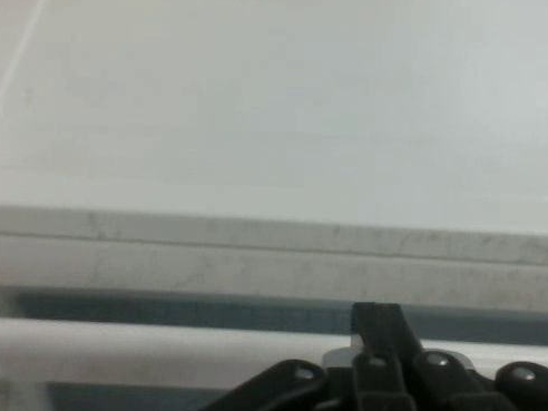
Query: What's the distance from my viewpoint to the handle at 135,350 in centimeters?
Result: 24.5
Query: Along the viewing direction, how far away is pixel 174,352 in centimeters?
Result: 24.5
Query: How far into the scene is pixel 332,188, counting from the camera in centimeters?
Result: 27.8
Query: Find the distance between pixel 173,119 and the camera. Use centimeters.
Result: 29.9
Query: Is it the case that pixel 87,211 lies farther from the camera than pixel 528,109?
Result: No.
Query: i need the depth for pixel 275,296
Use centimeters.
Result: 28.4
